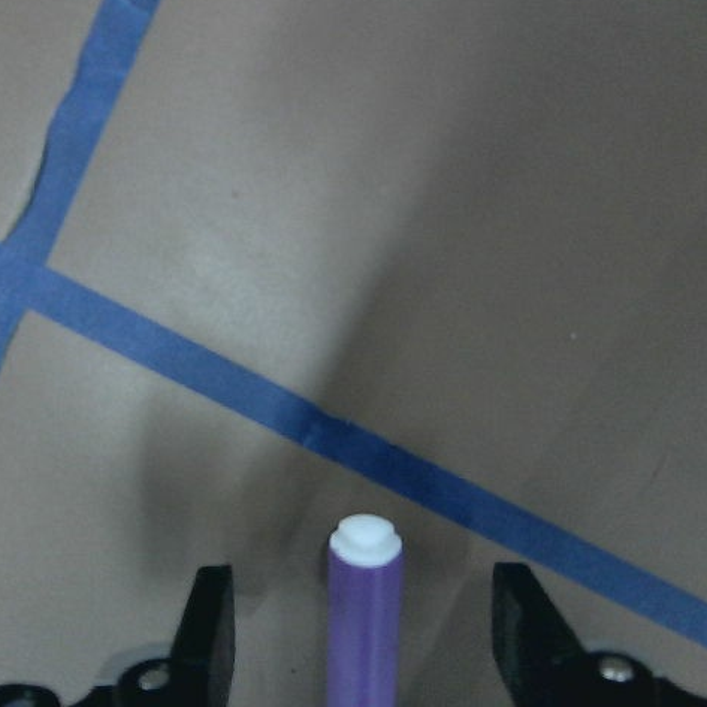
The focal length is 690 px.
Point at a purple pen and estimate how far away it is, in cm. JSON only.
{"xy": [365, 543], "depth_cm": 14.8}
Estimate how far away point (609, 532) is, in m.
0.15
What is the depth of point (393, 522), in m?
0.16
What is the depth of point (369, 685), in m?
0.15
